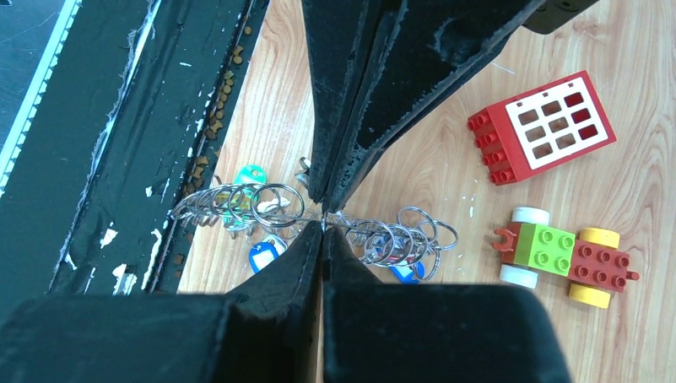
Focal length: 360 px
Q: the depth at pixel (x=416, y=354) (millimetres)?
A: 30
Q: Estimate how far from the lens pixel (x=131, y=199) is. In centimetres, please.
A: 27.5
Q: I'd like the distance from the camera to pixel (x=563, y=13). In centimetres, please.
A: 9.2
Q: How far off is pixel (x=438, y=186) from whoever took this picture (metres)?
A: 0.303
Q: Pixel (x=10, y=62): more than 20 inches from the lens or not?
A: no
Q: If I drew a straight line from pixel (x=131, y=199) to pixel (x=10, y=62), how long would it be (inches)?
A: 5.4
